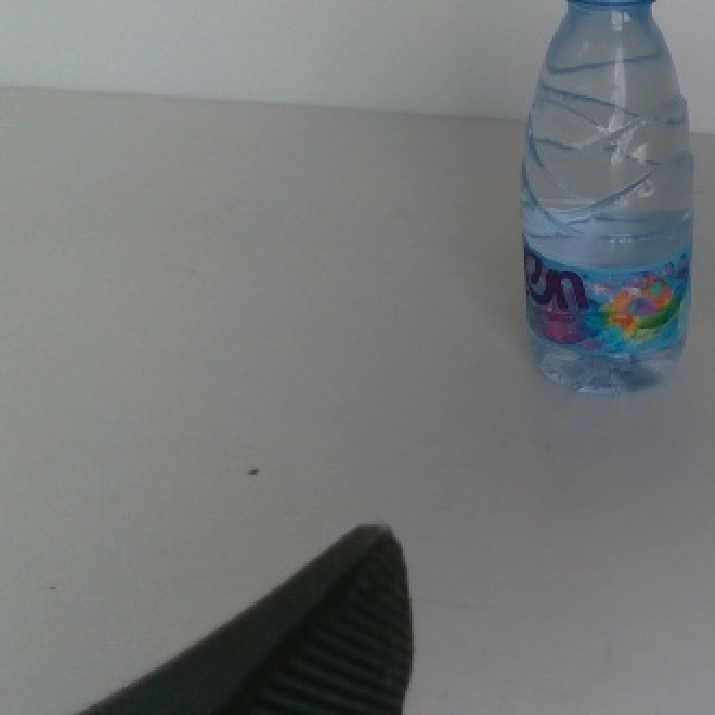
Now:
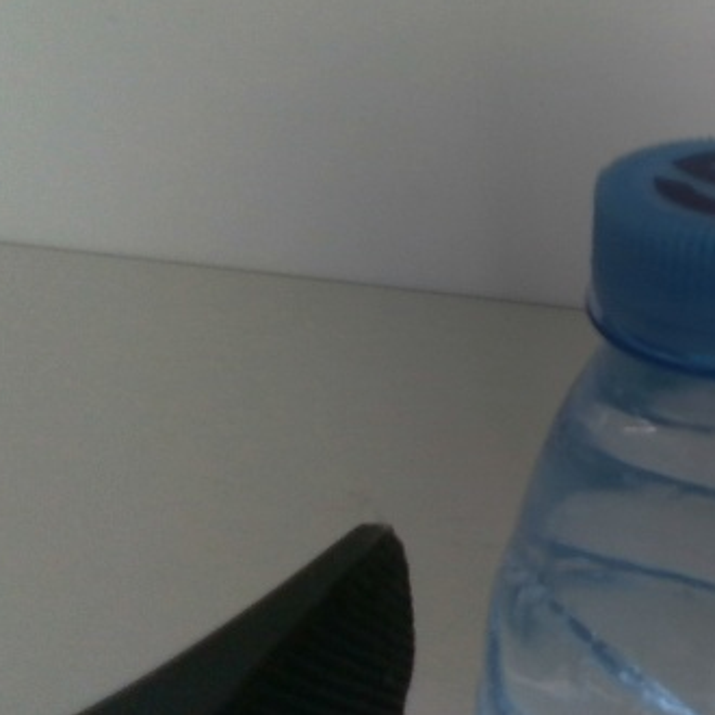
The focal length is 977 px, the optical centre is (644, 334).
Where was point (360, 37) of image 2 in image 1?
out of view
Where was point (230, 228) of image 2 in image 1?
[277, 72]
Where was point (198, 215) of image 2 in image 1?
[254, 63]
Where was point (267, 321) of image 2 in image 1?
[311, 132]
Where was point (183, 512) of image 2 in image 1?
[298, 223]
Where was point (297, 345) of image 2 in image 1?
[336, 145]
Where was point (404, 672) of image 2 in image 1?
on the gripper
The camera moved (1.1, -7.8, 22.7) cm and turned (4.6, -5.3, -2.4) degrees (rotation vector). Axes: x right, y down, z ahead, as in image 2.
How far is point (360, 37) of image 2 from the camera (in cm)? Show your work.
In image 1: out of view, so can't triangulate
Depth by eye: about 36.6 cm
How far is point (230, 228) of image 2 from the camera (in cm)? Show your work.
In image 1: (277, 72)
Lens distortion: small
With the camera's turn undone = (277, 72) rotated by (-4.6, 5.3, 2.4) degrees = (392, 148)
Disparity in x = 392 - 230 = 162 px
Pixels from centre = 392 - 644 = -252 px
Depth = (focal length * move right - pixels from centre * move ahead) / disparity = (977 * 1.1 - (-252) * 22.7) / 162 = (1074.7 - (-5720.4)) / 162 = 6795.1 / 162 = 41.9 cm
